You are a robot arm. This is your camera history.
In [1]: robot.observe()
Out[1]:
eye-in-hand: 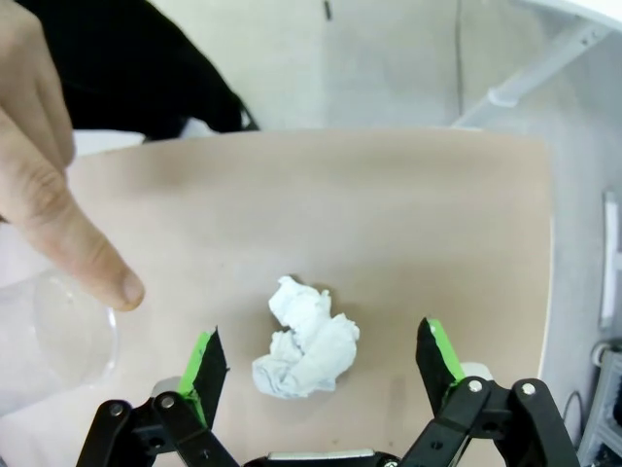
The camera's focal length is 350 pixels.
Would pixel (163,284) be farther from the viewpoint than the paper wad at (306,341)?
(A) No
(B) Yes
(B) Yes

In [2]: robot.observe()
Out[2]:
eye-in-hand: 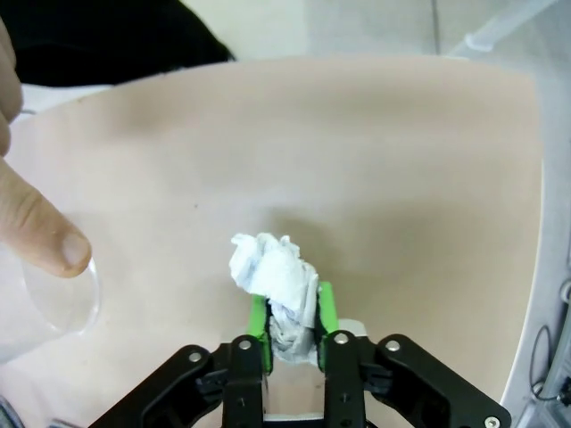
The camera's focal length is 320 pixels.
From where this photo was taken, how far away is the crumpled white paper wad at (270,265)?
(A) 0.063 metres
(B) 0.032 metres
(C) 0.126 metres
(C) 0.126 metres

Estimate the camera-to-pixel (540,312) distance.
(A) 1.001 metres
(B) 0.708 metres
(A) 1.001 metres

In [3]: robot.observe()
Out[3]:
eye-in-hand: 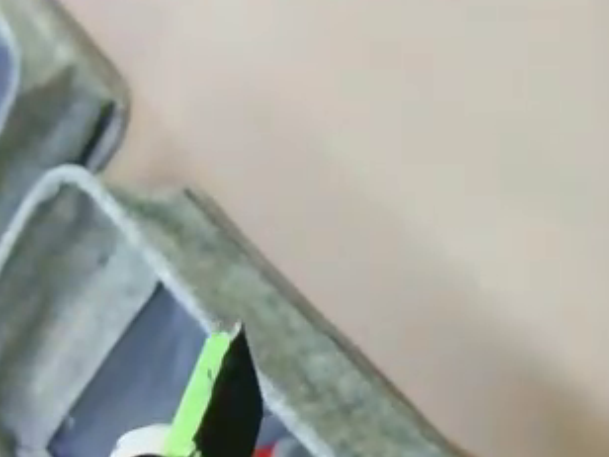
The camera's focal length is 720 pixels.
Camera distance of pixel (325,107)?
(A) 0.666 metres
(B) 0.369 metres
(B) 0.369 metres

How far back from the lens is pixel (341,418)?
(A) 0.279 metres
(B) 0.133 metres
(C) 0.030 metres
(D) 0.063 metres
(A) 0.279 metres

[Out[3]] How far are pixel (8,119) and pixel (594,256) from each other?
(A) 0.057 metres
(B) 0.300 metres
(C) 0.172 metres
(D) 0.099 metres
(B) 0.300 metres

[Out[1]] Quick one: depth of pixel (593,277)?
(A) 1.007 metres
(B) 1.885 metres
(A) 1.007 metres

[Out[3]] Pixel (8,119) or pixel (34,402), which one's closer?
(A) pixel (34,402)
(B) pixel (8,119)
(B) pixel (8,119)

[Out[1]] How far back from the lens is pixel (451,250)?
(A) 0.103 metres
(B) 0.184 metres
(B) 0.184 metres

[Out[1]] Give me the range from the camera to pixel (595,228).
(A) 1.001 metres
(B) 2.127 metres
(A) 1.001 metres

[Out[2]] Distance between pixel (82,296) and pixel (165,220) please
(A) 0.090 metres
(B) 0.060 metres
(A) 0.090 metres

